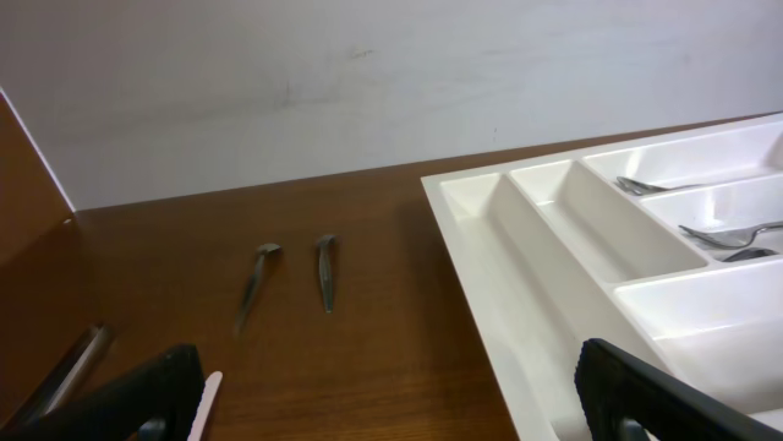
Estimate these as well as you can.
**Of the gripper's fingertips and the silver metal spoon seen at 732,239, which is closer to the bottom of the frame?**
the gripper's fingertips

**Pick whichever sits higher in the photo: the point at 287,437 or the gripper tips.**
the gripper tips

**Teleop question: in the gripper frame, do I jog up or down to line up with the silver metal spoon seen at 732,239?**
down

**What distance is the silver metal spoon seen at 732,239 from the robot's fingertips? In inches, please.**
around 16.0 in

